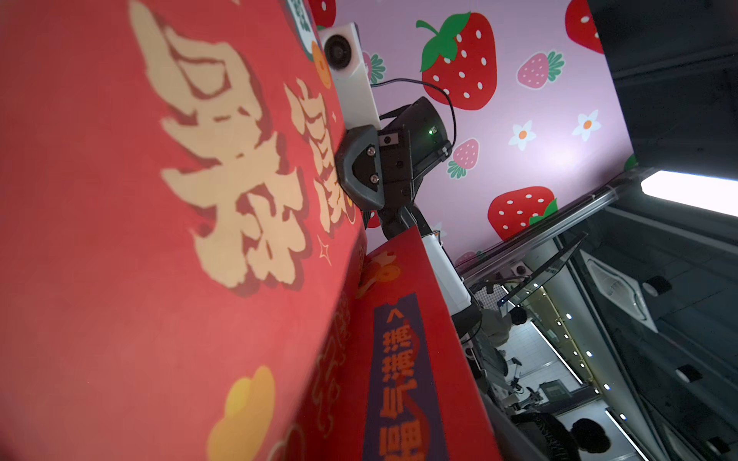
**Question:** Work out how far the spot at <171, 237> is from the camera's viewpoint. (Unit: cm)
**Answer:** around 5 centimetres

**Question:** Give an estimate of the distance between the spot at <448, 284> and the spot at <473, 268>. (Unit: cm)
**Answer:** around 33 centimetres

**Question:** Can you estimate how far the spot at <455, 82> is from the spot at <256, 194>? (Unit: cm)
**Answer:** around 64 centimetres

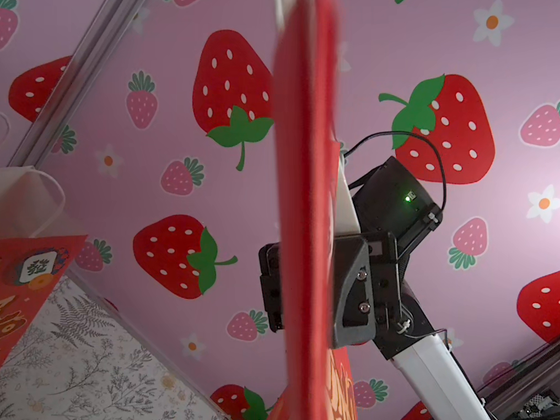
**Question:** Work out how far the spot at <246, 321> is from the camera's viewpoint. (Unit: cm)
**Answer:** around 76 centimetres

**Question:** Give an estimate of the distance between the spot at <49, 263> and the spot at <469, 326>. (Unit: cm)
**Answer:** around 67 centimetres

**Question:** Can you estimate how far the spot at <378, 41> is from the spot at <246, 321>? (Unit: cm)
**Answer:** around 55 centimetres

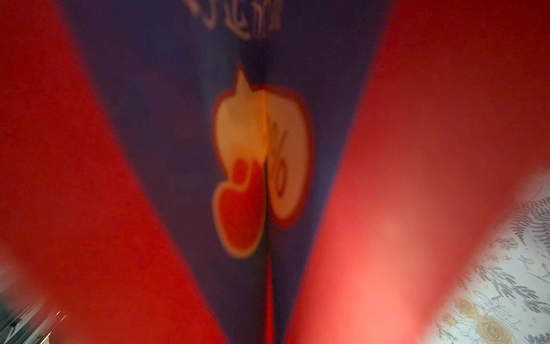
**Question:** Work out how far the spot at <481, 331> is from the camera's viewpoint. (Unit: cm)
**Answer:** around 33 centimetres

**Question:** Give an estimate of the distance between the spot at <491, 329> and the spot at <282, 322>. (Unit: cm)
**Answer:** around 48 centimetres

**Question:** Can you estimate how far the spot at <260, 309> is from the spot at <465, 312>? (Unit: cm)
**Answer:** around 48 centimetres

